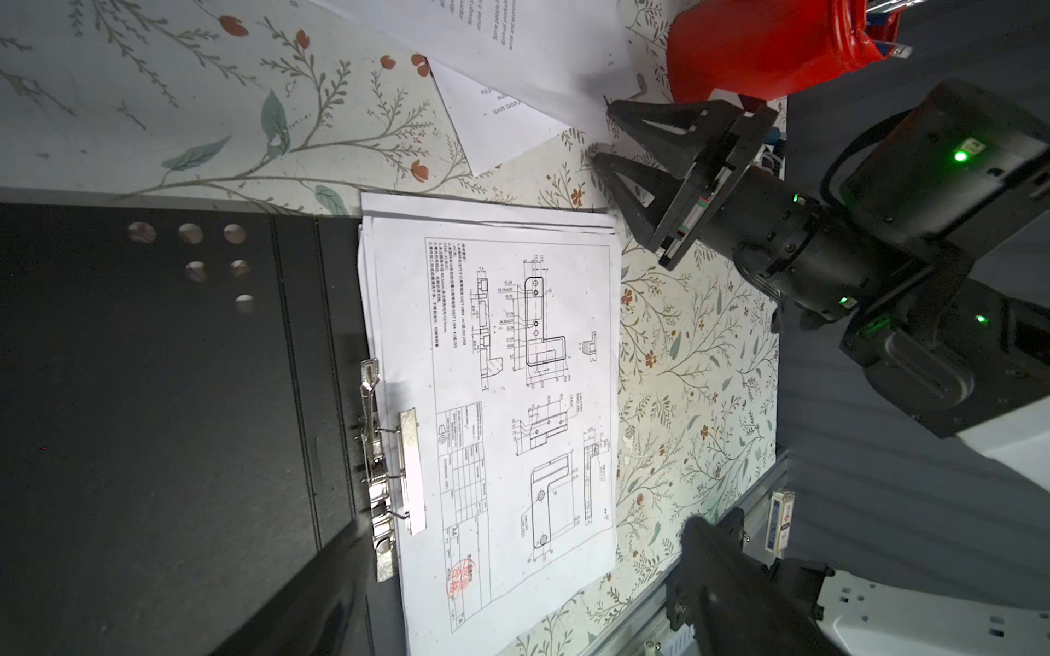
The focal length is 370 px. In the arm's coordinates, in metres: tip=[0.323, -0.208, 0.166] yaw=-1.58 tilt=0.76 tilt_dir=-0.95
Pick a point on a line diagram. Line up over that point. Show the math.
Line diagram: pixel (512, 369)
Spot straight below the gripper: (368, 418)
Error right in the image ≈ 0.104 m
Error up in the image ≈ 0.014 m
Image right, in the arm's axes = (cos(yaw), sin(yaw)) = (cos(-1.58), sin(-1.58)) = (-0.009, -1.000)
Image up, in the arm's axes = (-sin(yaw), cos(yaw)) = (1.000, -0.009)
Move = error right × image right + error up × image up = 0.104 × (-0.009, -1.000) + 0.014 × (1.000, -0.009) = (0.013, -0.104) m
Goal = tip + move = (0.323, -0.208) + (0.013, -0.104) = (0.336, -0.312) m
Length of the move = √(0.013² + (-0.104)²) = 0.105 m
Already lined up (within 0.02 m)? 0.105 ≥ 0.02, so no
